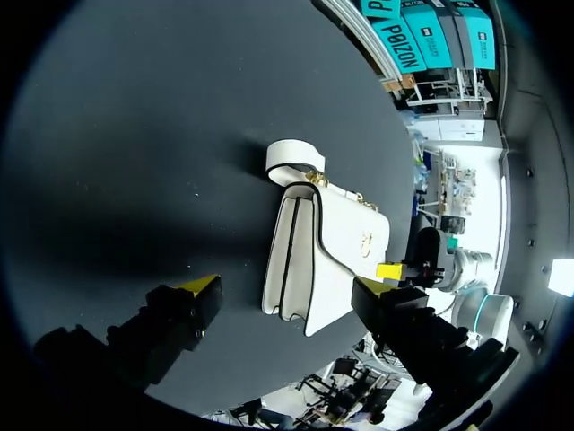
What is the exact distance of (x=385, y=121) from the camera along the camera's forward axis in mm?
382

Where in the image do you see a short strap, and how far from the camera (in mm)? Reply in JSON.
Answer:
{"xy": [295, 155], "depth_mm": 137}

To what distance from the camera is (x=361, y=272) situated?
0.205m

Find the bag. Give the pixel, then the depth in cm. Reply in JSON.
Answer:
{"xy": [314, 252], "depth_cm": 14.4}

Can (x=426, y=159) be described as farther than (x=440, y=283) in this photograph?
Yes

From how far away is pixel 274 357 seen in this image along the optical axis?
7.93 inches

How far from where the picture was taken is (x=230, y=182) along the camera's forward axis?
152 mm

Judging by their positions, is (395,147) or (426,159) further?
(426,159)

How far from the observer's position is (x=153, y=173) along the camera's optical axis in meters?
0.109

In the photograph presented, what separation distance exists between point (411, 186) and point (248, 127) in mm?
644

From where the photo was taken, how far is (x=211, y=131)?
0.440 ft

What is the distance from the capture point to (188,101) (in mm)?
117

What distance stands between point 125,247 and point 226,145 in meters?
0.114

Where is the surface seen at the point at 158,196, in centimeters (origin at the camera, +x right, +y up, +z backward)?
(-9.2, 1.3, -11.3)

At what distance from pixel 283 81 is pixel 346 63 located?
0.199 meters

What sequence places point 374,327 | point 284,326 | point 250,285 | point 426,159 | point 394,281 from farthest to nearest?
point 426,159 → point 394,281 → point 284,326 → point 250,285 → point 374,327

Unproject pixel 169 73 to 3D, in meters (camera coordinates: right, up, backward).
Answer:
(-0.095, 0.113, -0.099)

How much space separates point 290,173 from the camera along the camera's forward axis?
168 mm

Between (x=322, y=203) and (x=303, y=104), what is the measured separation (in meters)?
0.131
